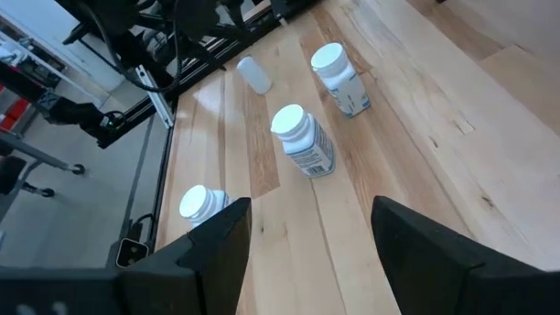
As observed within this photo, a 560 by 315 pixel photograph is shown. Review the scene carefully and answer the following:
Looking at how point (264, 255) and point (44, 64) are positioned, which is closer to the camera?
point (264, 255)

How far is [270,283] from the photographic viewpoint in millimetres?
318

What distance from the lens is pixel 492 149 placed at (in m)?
0.267

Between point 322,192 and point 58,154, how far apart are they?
15.978 feet

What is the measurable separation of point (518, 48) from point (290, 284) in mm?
345

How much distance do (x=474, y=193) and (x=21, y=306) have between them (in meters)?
0.299

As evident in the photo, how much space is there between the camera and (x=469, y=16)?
14.51 inches

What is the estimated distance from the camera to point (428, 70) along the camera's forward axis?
0.359 m

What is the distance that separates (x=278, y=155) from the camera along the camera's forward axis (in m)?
0.424

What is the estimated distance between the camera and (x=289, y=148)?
32.4 centimetres

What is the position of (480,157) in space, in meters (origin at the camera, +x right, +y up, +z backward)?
(0.186, 0.000, -0.269)

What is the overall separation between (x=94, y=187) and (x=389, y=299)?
3.333m

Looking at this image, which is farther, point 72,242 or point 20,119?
point 20,119

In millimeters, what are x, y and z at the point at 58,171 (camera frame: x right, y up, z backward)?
(-2801, -180, -3743)

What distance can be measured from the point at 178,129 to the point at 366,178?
46.0cm

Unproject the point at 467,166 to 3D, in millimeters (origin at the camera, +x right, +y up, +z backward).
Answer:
(174, -8, -272)

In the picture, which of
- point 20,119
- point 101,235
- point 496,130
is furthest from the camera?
point 20,119

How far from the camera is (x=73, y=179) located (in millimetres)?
3347

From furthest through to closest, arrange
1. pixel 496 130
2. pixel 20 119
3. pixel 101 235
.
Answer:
pixel 20 119
pixel 101 235
pixel 496 130

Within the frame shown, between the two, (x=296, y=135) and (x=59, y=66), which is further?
(x=59, y=66)

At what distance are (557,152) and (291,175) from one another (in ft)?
0.862

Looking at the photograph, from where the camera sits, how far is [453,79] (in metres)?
0.331

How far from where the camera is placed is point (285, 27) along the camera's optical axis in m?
0.637
